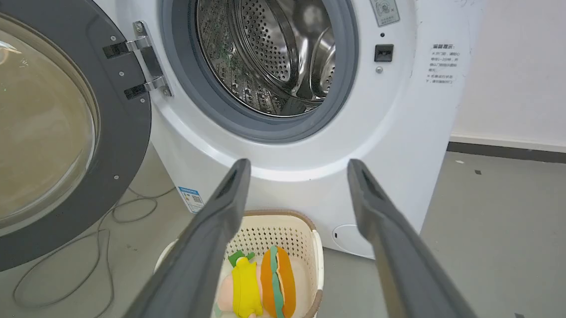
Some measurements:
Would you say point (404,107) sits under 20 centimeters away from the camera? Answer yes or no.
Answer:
No.
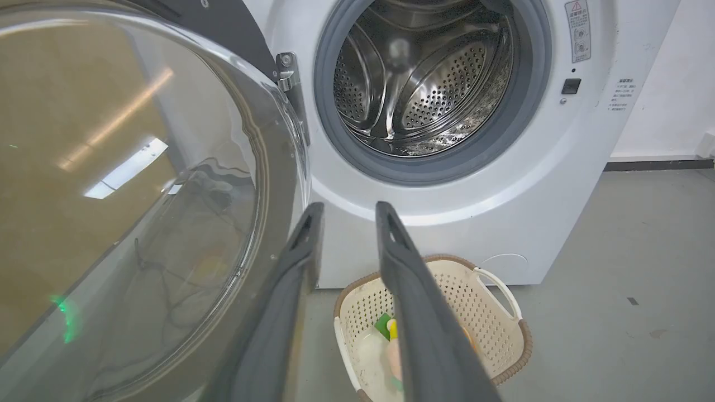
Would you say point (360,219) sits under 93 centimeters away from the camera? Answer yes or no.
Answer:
Yes.
